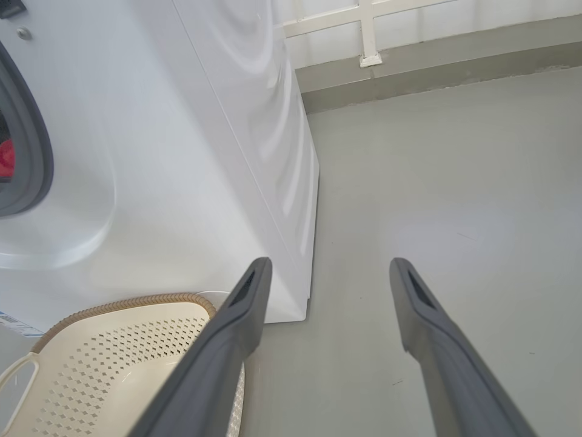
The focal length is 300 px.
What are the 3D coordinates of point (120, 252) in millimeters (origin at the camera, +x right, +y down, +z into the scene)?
(-203, 41, 375)

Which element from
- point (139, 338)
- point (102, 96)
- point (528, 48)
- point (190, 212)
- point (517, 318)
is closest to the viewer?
point (102, 96)

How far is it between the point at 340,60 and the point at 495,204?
84.2 centimetres

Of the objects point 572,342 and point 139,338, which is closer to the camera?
point 572,342

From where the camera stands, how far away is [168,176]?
285mm

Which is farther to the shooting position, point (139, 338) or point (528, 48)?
point (528, 48)

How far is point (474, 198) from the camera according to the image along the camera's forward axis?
0.59m

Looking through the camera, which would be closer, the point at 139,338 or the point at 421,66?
the point at 139,338

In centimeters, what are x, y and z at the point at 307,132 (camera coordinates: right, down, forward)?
(3.6, -19.2, 69.0)

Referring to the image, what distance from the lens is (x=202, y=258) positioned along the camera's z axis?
37.0cm

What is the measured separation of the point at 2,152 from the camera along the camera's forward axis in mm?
414

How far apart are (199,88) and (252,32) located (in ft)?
0.66

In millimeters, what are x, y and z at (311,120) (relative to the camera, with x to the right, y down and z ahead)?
(71, -331, 1043)

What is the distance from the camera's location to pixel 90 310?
45.2cm

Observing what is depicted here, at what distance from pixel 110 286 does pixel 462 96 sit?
39.87 inches

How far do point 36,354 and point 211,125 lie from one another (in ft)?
1.41

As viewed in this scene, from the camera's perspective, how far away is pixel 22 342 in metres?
0.67

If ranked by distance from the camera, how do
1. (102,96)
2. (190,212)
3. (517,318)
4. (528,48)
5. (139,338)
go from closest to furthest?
1. (102,96)
2. (190,212)
3. (517,318)
4. (139,338)
5. (528,48)

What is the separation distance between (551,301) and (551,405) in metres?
0.15

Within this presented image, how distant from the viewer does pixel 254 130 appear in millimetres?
363

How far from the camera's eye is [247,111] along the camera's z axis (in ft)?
1.15

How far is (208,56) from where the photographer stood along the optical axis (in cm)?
27.6

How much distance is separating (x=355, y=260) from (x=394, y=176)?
266 mm
